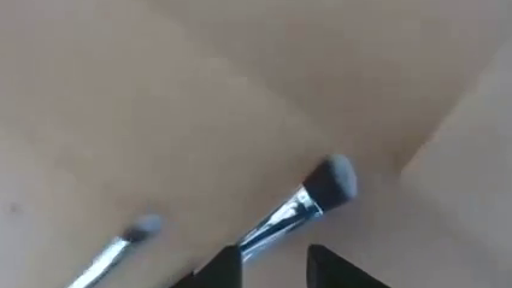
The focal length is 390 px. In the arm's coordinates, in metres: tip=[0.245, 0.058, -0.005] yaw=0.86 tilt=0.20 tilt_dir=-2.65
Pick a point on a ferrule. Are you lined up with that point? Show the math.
Ferrule: at (276, 222)
Where the gripper would land: (292, 230)
Error right in the image ≈ -0.006 m
Error up in the image ≈ 0.003 m
Image right, in the arm's axes = (cos(yaw), sin(yaw)) = (cos(0.86), sin(0.86)) = (0.652, 0.758)
Image up, in the arm's axes = (-sin(yaw), cos(yaw)) = (-0.758, 0.652)
Move = error right * image right + error up * image up = -0.006 * (0.652, 0.758) + 0.003 * (-0.758, 0.652) = (-0.006, -0.003) m
New position = tip + move = (0.245, 0.058) + (-0.006, -0.003) = (0.239, 0.055) m
Length of the move = sqrt((-0.006)^2 + (-0.003)^2) = 0.007 m
Lined up (within 0.02 m)? 0.007 < 0.02, so yes
